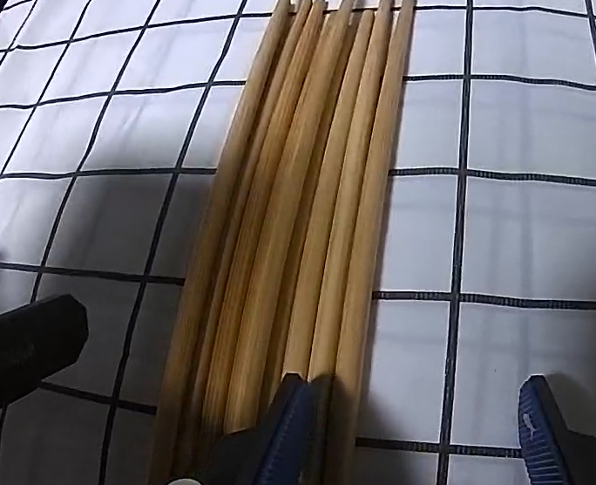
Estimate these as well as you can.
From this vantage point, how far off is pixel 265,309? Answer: Depth: 14.4 centimetres.
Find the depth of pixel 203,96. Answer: Somewhere near 19.5 centimetres.
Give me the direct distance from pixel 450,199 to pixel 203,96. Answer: ~10.2 centimetres
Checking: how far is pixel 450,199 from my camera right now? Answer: The depth is 14.8 centimetres.
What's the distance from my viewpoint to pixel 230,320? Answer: About 14.7 centimetres from the camera.
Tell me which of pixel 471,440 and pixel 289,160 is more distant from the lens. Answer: Pixel 289,160 is the more distant one.
